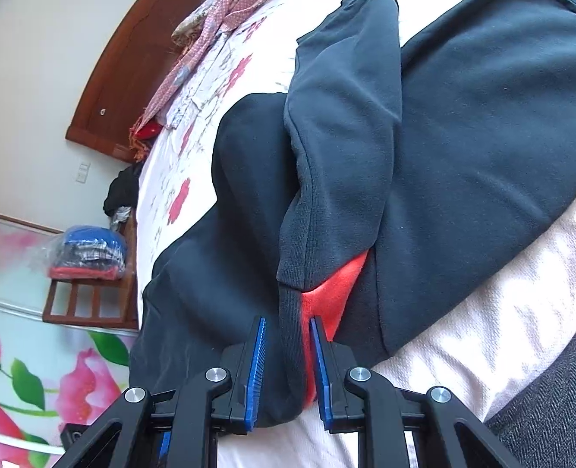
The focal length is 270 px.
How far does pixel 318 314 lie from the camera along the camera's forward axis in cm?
12.4

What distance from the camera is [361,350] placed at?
128mm

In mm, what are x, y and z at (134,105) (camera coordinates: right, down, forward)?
(-1033, -903, 1450)

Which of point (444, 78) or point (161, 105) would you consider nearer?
point (444, 78)

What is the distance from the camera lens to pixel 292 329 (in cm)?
12.1

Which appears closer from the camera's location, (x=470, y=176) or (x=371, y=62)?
(x=470, y=176)

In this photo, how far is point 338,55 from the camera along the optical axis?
17.4cm

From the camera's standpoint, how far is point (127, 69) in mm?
1304

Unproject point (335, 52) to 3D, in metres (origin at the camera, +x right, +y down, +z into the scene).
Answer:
(0.038, -0.148, 0.178)

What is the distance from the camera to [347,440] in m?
0.125

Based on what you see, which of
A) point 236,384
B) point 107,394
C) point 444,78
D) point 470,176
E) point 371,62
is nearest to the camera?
point 236,384

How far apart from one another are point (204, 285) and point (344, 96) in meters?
0.185

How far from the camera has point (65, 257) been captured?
3.309 ft

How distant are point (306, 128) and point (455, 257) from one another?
0.105 metres

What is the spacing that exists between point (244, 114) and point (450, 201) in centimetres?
13.9

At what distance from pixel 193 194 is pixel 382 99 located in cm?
35.3

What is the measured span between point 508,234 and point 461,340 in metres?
0.056

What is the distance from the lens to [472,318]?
0.337 feet

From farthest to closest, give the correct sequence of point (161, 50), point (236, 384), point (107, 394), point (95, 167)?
point (95, 167) > point (161, 50) > point (107, 394) > point (236, 384)

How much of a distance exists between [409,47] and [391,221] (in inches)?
5.69

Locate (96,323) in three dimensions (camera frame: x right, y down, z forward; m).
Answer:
(-0.923, 0.405, 0.978)

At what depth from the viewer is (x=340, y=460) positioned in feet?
0.402
